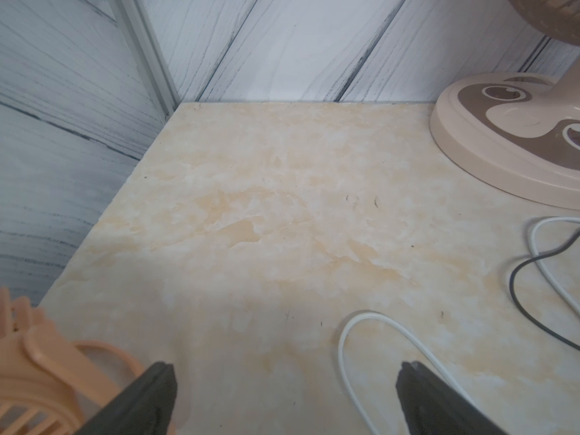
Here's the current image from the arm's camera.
(1) At what distance from the camera does point x=267, y=223 appear?
Solution: approximately 21.9 cm
(2) From the camera, how far is point x=515, y=206?
Solution: approximately 22.6 cm
(3) what is distance of point x=37, y=38 to the camera
Solution: approximately 22.8 cm
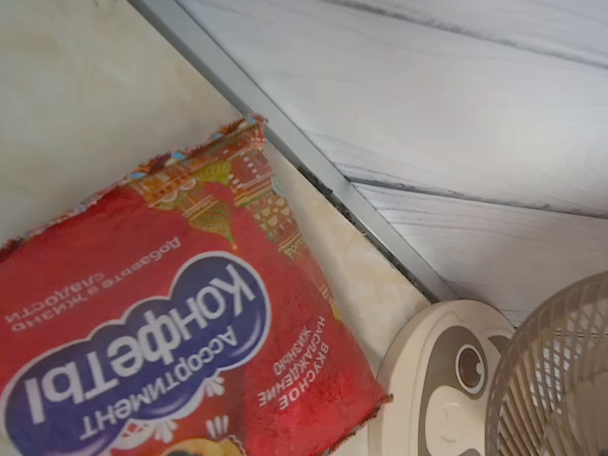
(4) At what distance from the camera does point x=587, y=408 appear?
Solution: approximately 24.5 cm
(5) From the camera, how far is point x=551, y=318?
Solution: approximately 25.2 cm
(6) what is distance of point x=444, y=70 to the camera
Solution: approximately 24.3 cm
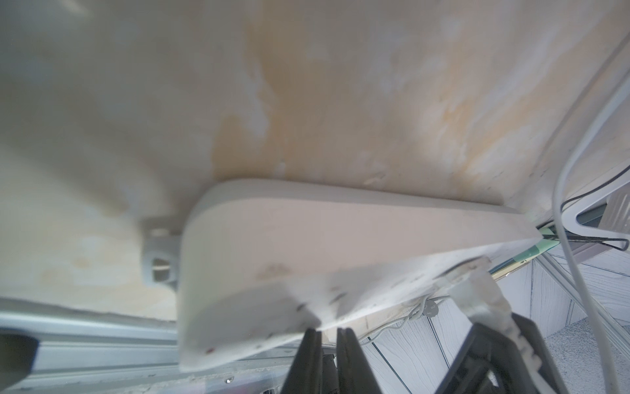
(7) At what distance from the camera does point x=502, y=111 appear?
Solution: approximately 7.5 cm
(8) From the camera, how far is point x=338, y=166?
Solution: approximately 6.5 cm
(9) what is distance of point x=114, y=372 to the camera
Solution: approximately 11.8 cm
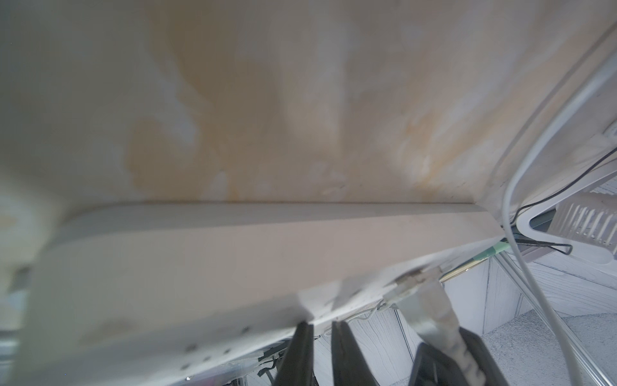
(10) At what distance from the camera does point x=334, y=149 appear?
Solution: approximately 5.4 cm
(11) From the camera, how far is point x=435, y=355?
Solution: approximately 8.8 cm
(12) what is distance of point x=498, y=343 to the camera
Solution: approximately 70.0 cm
